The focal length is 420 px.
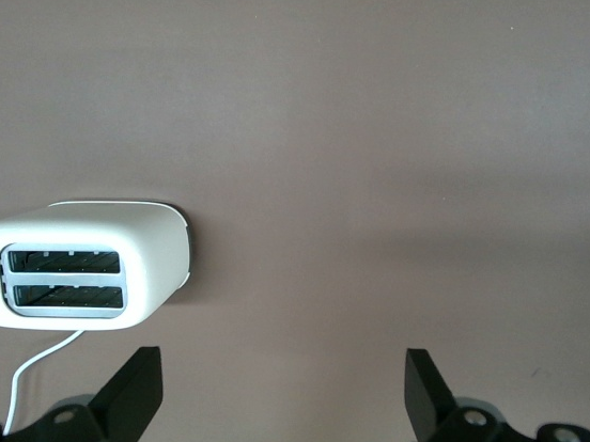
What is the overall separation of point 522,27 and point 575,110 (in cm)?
13.7

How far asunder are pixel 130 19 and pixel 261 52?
0.185 meters

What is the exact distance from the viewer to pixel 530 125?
564mm

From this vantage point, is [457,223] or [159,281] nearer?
[159,281]

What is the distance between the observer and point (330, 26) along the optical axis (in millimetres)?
556

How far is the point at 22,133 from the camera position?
61.2 centimetres

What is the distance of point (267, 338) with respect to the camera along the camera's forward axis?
0.650 m

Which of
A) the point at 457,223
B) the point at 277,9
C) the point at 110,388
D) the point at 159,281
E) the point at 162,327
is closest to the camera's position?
the point at 110,388

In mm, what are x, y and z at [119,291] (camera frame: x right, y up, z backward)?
(-220, -89, -526)

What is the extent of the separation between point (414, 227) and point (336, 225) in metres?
0.114

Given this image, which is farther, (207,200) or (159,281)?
(207,200)

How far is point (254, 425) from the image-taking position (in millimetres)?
681

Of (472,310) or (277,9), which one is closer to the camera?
(277,9)

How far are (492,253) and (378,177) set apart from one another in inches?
8.04

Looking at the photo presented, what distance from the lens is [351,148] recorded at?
0.586 meters

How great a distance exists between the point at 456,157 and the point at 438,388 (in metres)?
0.515

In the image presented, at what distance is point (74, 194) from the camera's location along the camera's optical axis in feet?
2.051

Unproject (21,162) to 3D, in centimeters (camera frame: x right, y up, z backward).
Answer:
(-40.3, 8.6, -62.0)

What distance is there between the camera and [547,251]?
59.6 centimetres

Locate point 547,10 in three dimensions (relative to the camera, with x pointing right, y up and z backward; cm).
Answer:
(33.8, 28.2, -53.4)

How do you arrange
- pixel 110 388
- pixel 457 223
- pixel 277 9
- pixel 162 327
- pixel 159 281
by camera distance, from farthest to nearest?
1. pixel 162 327
2. pixel 457 223
3. pixel 277 9
4. pixel 159 281
5. pixel 110 388

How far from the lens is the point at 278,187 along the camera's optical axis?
1.980 feet

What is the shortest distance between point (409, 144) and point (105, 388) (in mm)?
529
